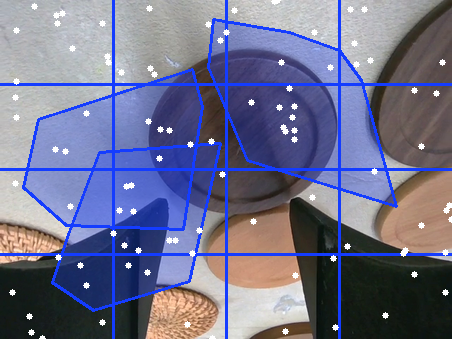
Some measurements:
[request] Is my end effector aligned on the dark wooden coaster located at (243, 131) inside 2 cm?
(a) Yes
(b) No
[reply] (b) No
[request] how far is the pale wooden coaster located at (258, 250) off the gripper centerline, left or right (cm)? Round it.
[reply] 2 cm to the right
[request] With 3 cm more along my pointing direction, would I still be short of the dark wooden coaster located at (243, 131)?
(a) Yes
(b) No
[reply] (b) No
